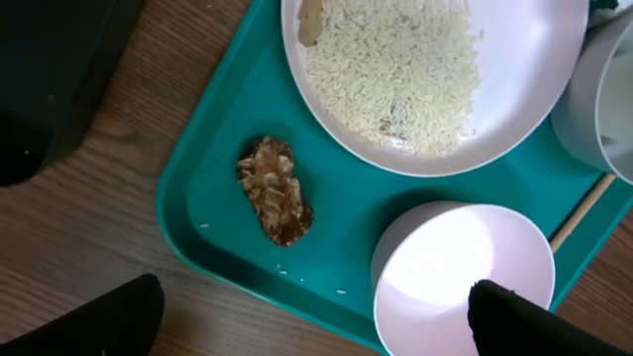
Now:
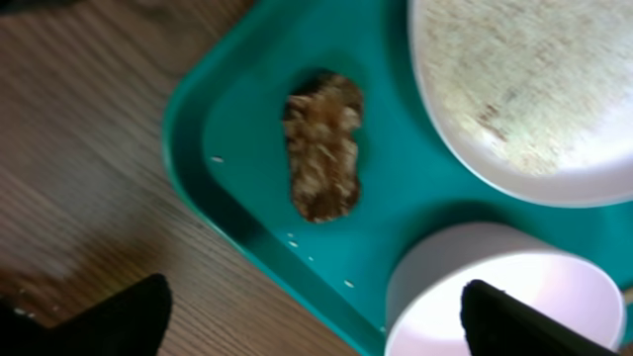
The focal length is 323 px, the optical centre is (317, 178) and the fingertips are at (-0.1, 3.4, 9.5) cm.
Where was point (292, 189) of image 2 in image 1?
[263, 226]
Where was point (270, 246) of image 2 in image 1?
[267, 280]
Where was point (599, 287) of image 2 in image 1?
[524, 232]
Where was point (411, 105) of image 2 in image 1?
[329, 138]
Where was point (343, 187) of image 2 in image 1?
[296, 212]
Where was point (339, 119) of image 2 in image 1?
[280, 165]
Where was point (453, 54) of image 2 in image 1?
[339, 95]
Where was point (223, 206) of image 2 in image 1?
[219, 259]
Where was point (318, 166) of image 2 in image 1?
[273, 203]
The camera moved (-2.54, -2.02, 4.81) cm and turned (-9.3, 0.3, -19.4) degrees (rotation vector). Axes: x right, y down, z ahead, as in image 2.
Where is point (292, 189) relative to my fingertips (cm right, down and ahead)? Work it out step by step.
Same point in image 1: (263, 226)
Lens distortion: small
Without the rotation = (263, 226) rotated by (9.3, -0.3, 19.4) degrees = (258, 153)
Parallax in y = 153 - 189 = -36 px
Pixels from centre = 153 - 178 = -25 px
Depth = (focal length * move down - pixels from centre * move ahead) / parallax = (323 * (-2.02) - (-25) * 4.81) / (-36) = (-652.46 - (-120.25)) / (-36) = -532.21 / (-36) = 14.8 cm
Right of the camera = (x - centre x) * depth / focal length = (292 - 317) * 14.8 / 323 = -1.1 cm
Down from the camera = (y - centre y) * depth / focal length = (189 - 178) * 14.8 / 323 = 0.5 cm
Offset = (right, down, depth) - fingertips = (-1.1, 0.5, 14.8) - (-0.1, 3.4, 9.5) = (-1.0, -2.9, 5.3) cm
Is that point where the fingertips would close? no
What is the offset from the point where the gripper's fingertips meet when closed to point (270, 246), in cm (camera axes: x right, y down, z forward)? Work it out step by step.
Same point in image 1: (267, 280)
Lens distortion: small
Without the rotation = (267, 280) rotated by (9.3, -0.3, 19.4) degrees = (245, 204)
Parallax in y = 204 - 246 = -42 px
Pixels from centre = 204 - 178 = 26 px
Depth = (focal length * move down - pixels from centre * move ahead) / parallax = (323 * (-2.02) - 26 * 4.81) / (-42) = (-652.46 - 125.06) / (-42) = -777.52 / (-42) = 18.5 cm
Right of the camera = (x - centre x) * depth / focal length = (270 - 317) * 18.5 / 323 = -2.7 cm
Down from the camera = (y - centre y) * depth / focal length = (246 - 178) * 18.5 / 323 = 3.9 cm
Offset = (right, down, depth) - fingertips = (-2.7, 3.9, 18.5) - (-0.1, 3.4, 9.5) = (-2.6, 0.5, 9.0) cm
Is that point where the fingertips would close? no
